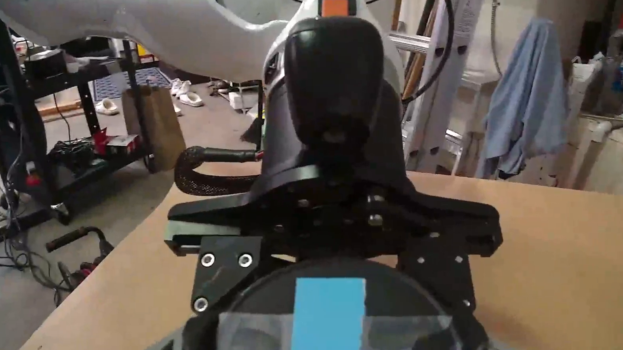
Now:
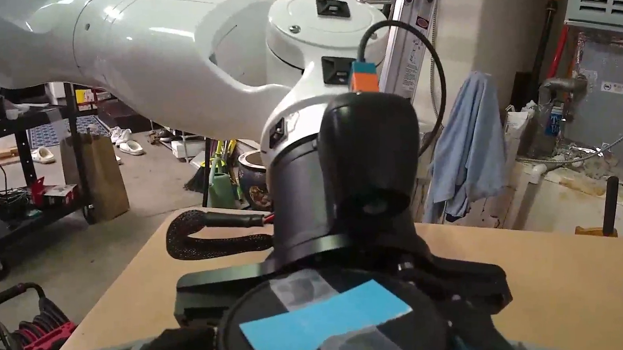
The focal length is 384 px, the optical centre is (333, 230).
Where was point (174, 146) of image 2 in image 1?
[232, 97]
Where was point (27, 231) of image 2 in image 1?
[92, 178]
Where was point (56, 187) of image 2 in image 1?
[119, 138]
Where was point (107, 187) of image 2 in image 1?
[166, 137]
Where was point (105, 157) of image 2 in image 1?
[164, 109]
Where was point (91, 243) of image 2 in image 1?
[151, 191]
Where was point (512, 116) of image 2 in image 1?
[577, 68]
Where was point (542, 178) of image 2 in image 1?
[607, 136]
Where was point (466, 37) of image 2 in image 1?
out of view
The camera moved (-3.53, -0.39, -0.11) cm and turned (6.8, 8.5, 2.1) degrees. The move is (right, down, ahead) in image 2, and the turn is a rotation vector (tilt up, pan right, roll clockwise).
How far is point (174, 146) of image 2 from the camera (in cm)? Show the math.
Match in image 1: (232, 97)
Lens distortion: small
Without the rotation = (232, 97) rotated by (-6.8, -8.5, -2.1) degrees = (169, 146)
Shift in x = 169 - 174 = -5 px, too small to triangulate
Depth ~ 309.2 cm
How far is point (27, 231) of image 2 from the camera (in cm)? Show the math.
Match in image 1: (92, 178)
Lens distortion: too large to triangulate
Depth ~ 161.4 cm
